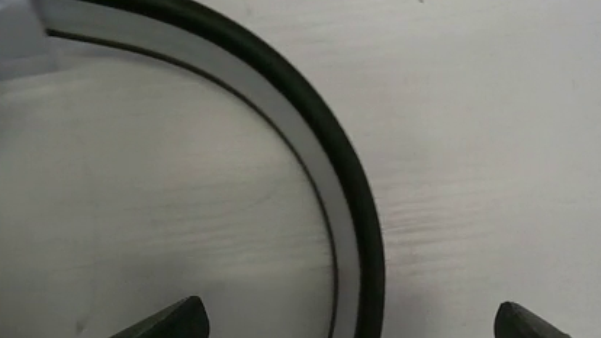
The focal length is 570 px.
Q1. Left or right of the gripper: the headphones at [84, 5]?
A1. left

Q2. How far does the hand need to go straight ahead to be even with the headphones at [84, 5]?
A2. 2.3 inches

